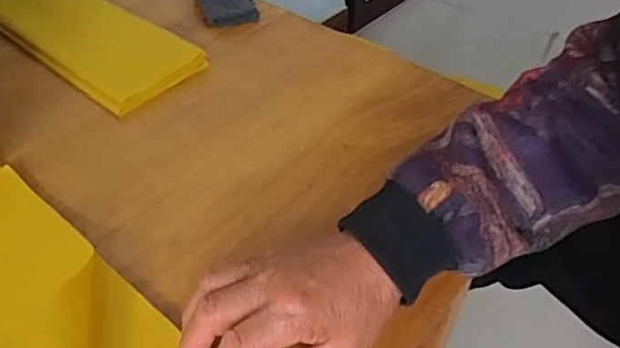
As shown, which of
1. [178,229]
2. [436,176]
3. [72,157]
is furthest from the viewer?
[72,157]

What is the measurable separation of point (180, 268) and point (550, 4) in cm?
190.1

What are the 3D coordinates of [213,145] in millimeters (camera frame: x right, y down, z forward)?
(-91, -27, 494)

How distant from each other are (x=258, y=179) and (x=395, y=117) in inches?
6.12

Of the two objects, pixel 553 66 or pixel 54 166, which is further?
pixel 54 166

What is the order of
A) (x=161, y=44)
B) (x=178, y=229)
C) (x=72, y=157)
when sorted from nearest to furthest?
(x=178, y=229), (x=72, y=157), (x=161, y=44)

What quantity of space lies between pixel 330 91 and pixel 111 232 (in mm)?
266

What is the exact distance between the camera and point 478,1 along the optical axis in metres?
1.79

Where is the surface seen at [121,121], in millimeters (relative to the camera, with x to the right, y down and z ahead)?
(-187, -52, 509)

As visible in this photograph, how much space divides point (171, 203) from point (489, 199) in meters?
0.24

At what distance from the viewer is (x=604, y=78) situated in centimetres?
34.1

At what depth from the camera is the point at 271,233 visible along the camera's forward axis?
0.43 meters

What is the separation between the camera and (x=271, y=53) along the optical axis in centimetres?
60.6

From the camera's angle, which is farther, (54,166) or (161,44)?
(161,44)

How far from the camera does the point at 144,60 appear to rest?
1.819ft

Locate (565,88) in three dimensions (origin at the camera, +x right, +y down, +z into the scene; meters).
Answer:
(0.152, -0.054, 0.350)

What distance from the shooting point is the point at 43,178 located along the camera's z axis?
1.481 feet

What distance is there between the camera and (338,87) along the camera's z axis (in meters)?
0.57

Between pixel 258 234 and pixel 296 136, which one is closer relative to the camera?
pixel 258 234

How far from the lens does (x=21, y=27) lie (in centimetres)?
59.5

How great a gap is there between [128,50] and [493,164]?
1.283 ft

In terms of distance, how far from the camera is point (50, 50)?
57.1cm

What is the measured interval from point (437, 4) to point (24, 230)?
5.105 ft
